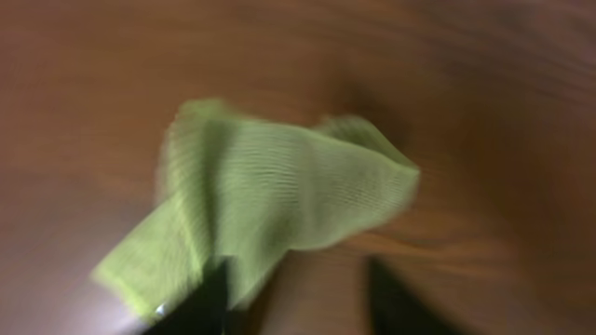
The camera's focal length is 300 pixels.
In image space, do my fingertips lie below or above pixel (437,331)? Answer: above
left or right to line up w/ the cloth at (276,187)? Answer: left
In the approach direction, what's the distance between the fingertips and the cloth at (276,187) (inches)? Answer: roughly 6.6 in
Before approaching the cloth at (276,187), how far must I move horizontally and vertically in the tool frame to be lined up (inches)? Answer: left: 0.7 in, then down: 2.3 in
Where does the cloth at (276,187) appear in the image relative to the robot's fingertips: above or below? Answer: above
